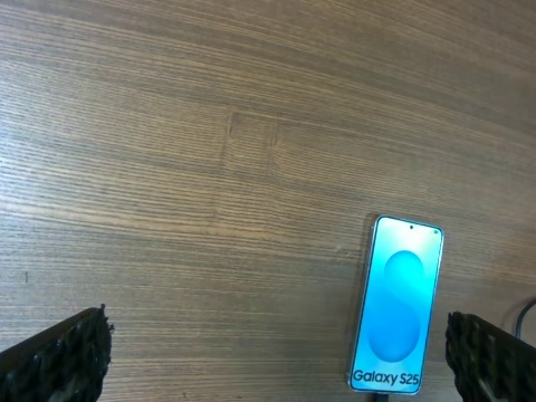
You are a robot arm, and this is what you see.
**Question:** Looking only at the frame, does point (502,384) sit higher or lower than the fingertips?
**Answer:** Lower

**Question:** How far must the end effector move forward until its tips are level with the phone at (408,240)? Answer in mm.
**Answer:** 194 mm

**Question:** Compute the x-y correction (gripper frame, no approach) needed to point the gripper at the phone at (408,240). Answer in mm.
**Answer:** Right 106 mm, then down 95 mm

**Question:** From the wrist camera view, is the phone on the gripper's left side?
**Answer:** No

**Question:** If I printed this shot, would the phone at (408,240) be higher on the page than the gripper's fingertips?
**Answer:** Yes

